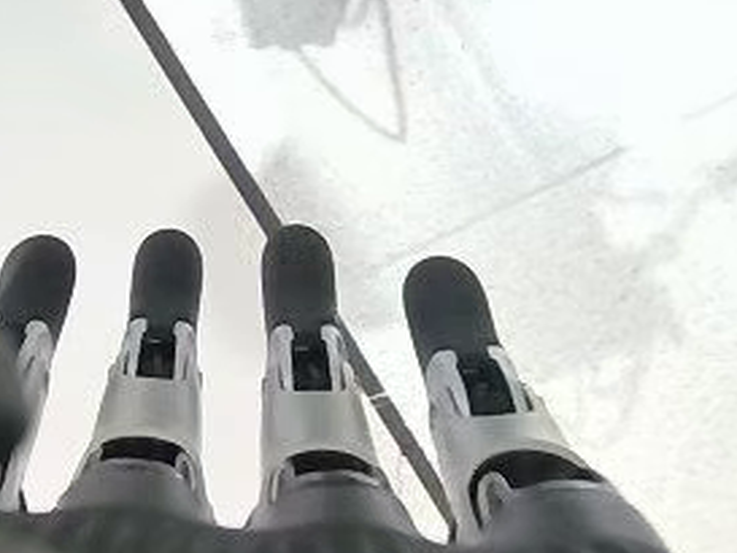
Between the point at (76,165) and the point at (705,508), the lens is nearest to the point at (76,165).
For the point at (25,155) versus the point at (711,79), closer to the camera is the point at (25,155).
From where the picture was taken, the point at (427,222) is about 616 millimetres away.
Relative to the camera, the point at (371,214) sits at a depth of 619 millimetres.
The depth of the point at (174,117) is 496 millimetres.
